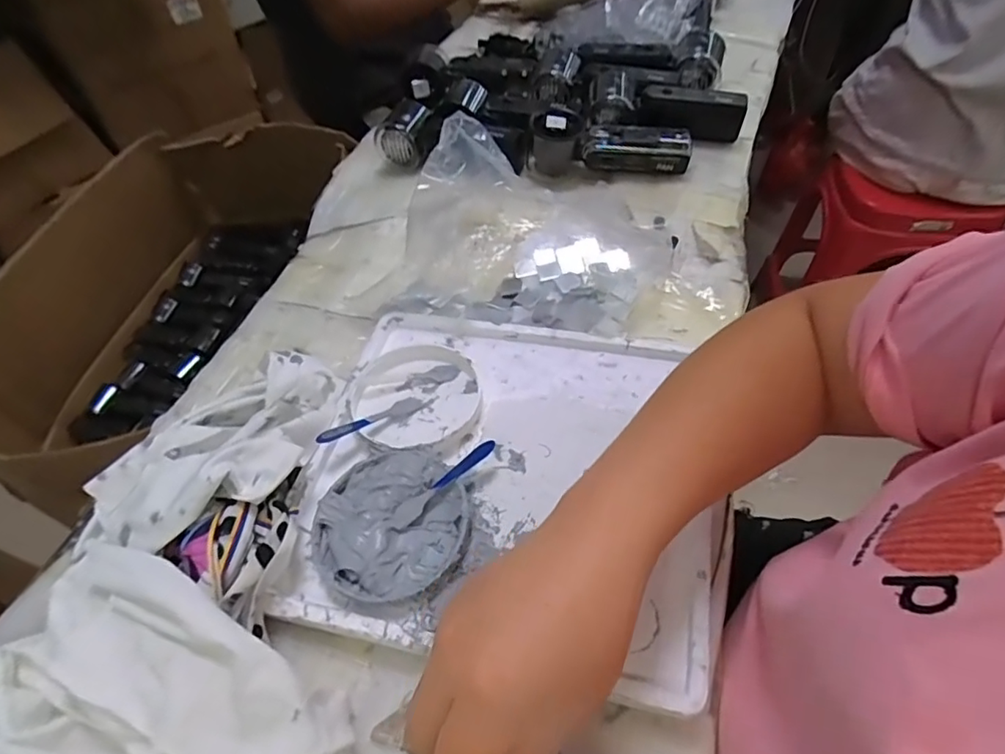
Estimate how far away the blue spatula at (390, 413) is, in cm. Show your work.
Opposite edges: (315, 440), (427, 402)
True span: about 8.7 cm
Apparent span = sqrt((427 - 315)^2 + (440 - 402)^2) = 118 px
Focal length: about 560 px
Depth = focal length * true span / apparent span = 560 * 8.7 / 118 = 41.3 cm
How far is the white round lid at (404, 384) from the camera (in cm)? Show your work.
Opposite edges: (346, 399), (482, 398)
True span: about 10.4 cm
Apparent span = sqrt((482 - 346)^2 + (399 - 398)^2) = 136 px
Depth = focal length * true span / apparent span = 560 * 10.4 / 136 = 42.8 cm
